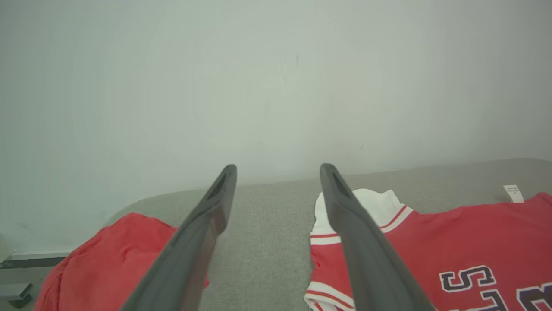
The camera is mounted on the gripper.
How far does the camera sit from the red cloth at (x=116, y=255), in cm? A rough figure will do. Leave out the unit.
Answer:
24
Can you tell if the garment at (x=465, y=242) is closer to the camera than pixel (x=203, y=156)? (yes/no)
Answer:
Yes.
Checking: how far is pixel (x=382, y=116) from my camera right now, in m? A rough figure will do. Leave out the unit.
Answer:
0.57
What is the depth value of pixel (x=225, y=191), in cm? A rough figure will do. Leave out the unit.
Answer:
9
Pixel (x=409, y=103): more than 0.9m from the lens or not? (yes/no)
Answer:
No.
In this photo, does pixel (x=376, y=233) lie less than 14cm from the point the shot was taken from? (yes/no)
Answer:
Yes.
